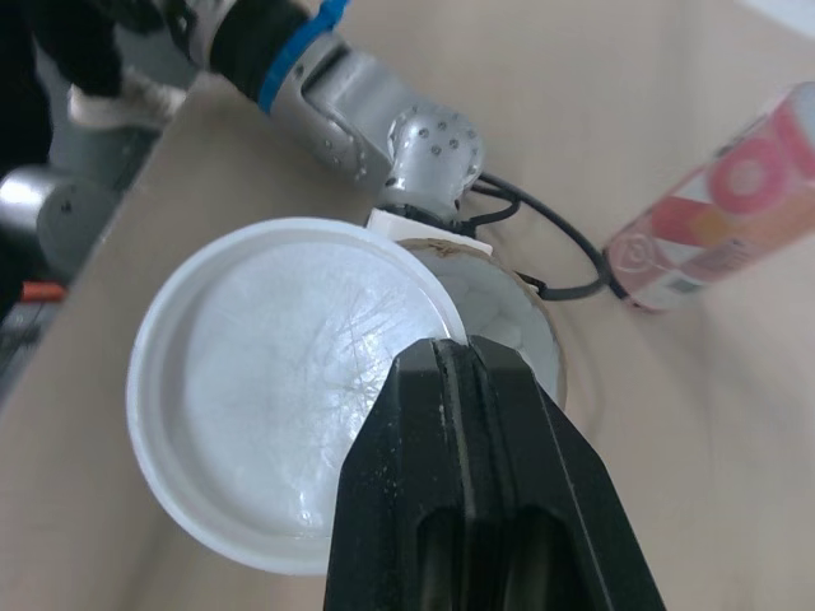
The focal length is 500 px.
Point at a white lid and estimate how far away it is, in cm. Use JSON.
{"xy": [273, 336], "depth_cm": 10.8}
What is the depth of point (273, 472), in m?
0.103
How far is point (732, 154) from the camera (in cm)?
26.0
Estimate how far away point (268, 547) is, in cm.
9.5
